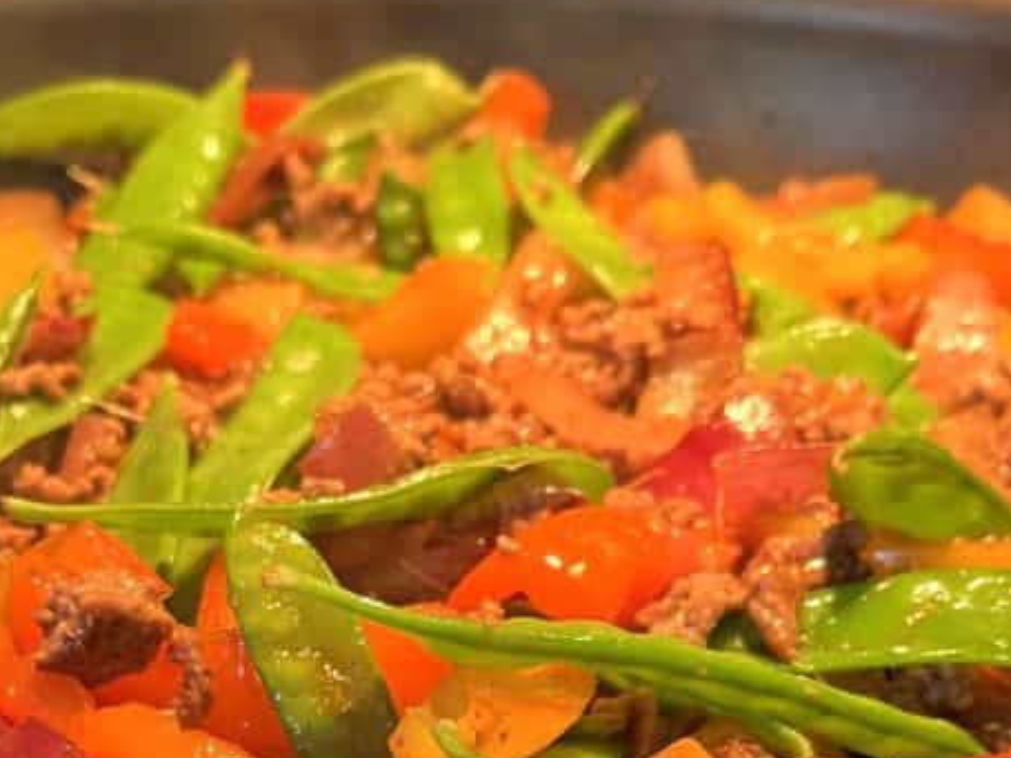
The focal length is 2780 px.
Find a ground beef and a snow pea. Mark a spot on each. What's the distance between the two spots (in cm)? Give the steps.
Ground beef: pixel (103, 627), depth ≈ 31.0 cm
Snow pea: pixel (669, 676), depth ≈ 31.5 cm
Difference across the image ≈ 6.4 cm
Depth difference = 31.5 - 31.0 = 0.5 cm
Total distance = √(difference across the image² + depth difference²) = √(6.4² + 0.5²) = 6.4 cm
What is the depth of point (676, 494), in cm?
35.6
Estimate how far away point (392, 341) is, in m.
0.399
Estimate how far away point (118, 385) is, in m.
0.385
